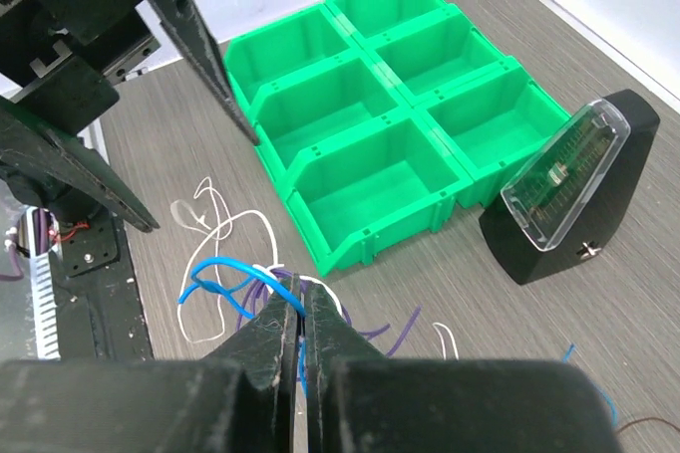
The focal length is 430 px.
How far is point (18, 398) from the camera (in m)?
0.032
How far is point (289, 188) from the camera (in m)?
0.502
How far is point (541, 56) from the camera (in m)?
0.613
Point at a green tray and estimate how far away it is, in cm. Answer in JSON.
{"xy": [400, 116], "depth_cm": 49.0}
